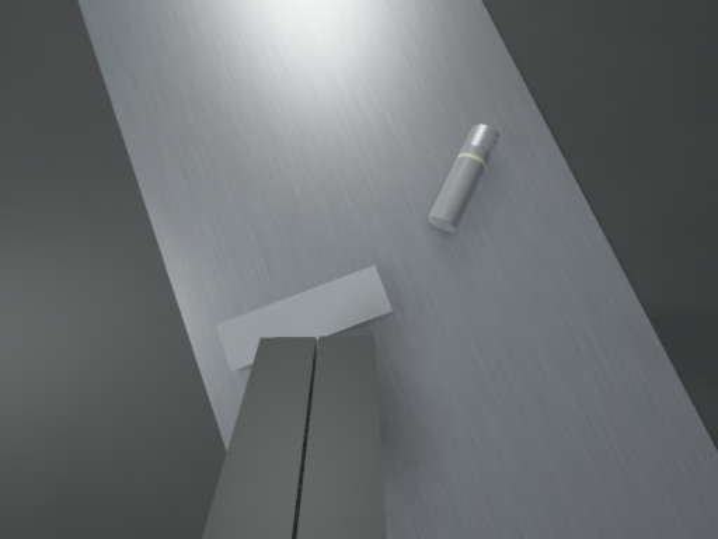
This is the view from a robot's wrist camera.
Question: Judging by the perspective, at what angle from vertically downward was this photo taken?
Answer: 8°

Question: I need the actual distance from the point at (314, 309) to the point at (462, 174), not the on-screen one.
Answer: 4 inches

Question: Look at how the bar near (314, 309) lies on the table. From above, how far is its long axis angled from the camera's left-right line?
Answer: 20°

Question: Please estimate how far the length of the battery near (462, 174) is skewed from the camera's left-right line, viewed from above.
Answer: 64°

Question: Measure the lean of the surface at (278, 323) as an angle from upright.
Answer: 90°

